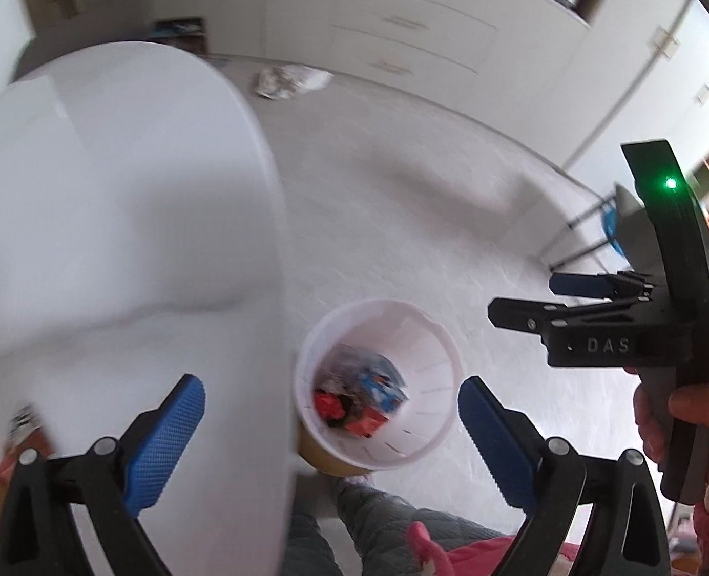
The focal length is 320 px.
What is the depth value of the point at x=253, y=432?
0.18 meters

Who is nearer to the camera, the point at x=381, y=92 or the point at x=407, y=41?
The point at x=407, y=41

The point at x=223, y=386 — depth?
0.19 meters

The point at x=407, y=41 from the point at x=223, y=386, distance?
1.73 meters

